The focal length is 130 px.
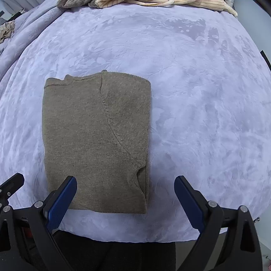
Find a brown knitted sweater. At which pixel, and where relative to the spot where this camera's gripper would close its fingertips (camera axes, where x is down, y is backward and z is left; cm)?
[97,141], offset (-3.2, -8.1, 5.5)

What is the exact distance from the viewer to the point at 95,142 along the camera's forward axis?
0.208 meters

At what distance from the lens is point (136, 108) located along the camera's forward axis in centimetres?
21.3

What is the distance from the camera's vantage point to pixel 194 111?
0.239m

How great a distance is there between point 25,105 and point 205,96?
487mm

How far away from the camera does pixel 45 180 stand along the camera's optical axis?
0.237 metres

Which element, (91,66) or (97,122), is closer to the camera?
(97,122)

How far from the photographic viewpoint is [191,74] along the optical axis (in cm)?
25.1

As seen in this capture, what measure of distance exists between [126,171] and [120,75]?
17.9 cm

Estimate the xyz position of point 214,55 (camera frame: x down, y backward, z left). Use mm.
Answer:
(-223, -254, -223)

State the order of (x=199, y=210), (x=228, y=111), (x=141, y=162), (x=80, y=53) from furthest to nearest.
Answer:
(x=80, y=53) > (x=228, y=111) > (x=141, y=162) > (x=199, y=210)

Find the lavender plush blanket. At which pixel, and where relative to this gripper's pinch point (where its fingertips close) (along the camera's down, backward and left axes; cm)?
[211, 124], offset (-6.6, -10.7, -16.9)

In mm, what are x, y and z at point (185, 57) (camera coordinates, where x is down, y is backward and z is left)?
(-192, -256, -126)

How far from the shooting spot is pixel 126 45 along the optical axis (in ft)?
0.878

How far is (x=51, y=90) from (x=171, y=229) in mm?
401

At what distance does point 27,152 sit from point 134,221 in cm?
32.2

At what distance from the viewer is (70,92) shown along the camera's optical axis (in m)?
0.237

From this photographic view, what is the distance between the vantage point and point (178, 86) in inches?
9.81

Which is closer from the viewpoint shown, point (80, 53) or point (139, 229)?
point (139, 229)
